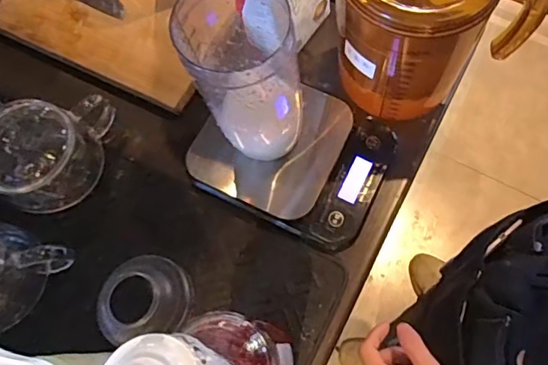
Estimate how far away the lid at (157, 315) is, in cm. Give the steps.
Opposite edges: (96, 300), (192, 300)
True size ≈ 9.5 cm
Size in pixels = 192 - 96 = 96 px
Focal length ≈ 500 px
Distance = focal length * true size / size in pixels = 500 * 9.5 / 96 = 49.5 cm
